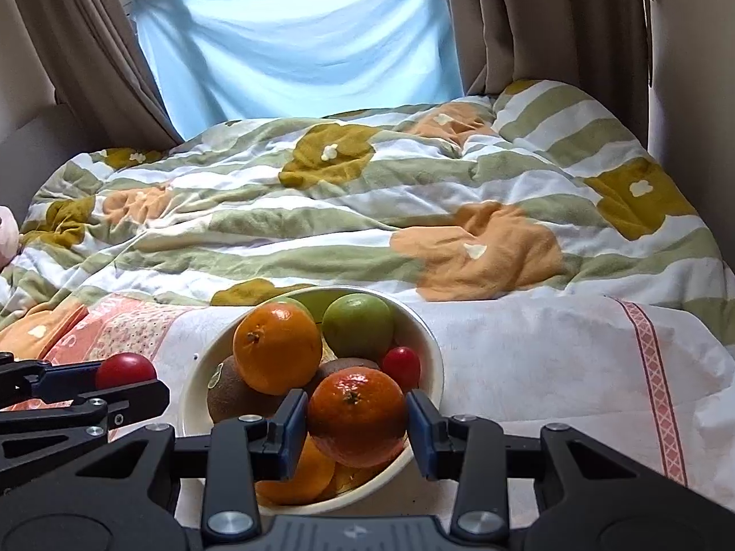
> In the real world, how wide is the big orange seen at 276,340 (cm)? Digits only.
5.9
> Along the viewing direction, how far away is the bowl seen at 412,332 (cm)? Digits only.
31.5
> How far does the kiwi seen at 231,400 sit from the blue sheet seen at 342,29 (cm)? Digits only.
139.5
> distance camera the kiwi seen at 231,400
(Unit: cm) Digits only.
29.2
